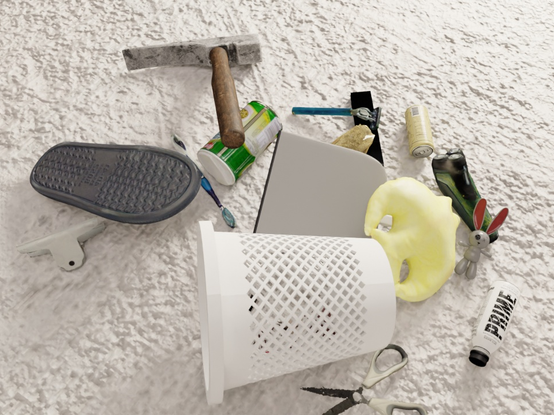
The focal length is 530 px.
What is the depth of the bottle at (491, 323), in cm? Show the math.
Edge pixels: (507, 282), (476, 365)
Actual span ≈ 11.7 cm
Span in pixels = √((507 − 476)² + (365 − 282)²) = 89 px
Depth = focal length × actual span / span in pixels = 530 × 11.7 / 89 = 69.7 cm
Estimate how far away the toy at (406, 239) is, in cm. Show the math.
Edge pixels: (411, 177), (411, 302)
Actual span ≈ 16.7 cm
Span in pixels = 302 − 177 = 125 px
Depth = focal length × actual span / span in pixels = 530 × 16.7 / 125 = 70.8 cm
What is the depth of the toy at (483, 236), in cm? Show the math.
Edge pixels: (486, 200), (456, 273)
Actual span ≈ 11.1 cm
Span in pixels = √((486 − 456)² + (273 − 200)²) = 79 px
Depth = focal length × actual span / span in pixels = 530 × 11.1 / 79 = 74.5 cm
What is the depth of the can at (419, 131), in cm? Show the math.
Edge pixels: (415, 105), (423, 158)
Actual span ≈ 8.4 cm
Span in pixels = √((423 − 415)² + (158 − 105)²) = 54 px
Depth = focal length × actual span / span in pixels = 530 × 8.4 / 54 = 82.4 cm
